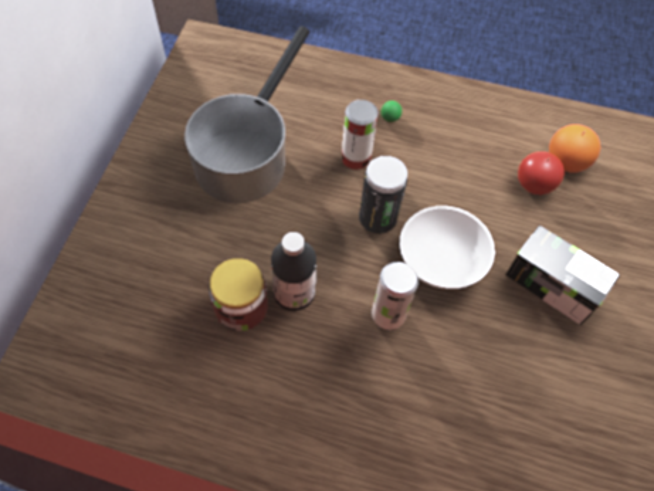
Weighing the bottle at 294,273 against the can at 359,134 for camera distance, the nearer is the bottle.
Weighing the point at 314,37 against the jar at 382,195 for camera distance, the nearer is the jar at 382,195.
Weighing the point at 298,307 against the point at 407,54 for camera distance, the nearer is the point at 298,307.
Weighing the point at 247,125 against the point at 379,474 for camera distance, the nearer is the point at 379,474.
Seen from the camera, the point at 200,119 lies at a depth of 113.8 cm.
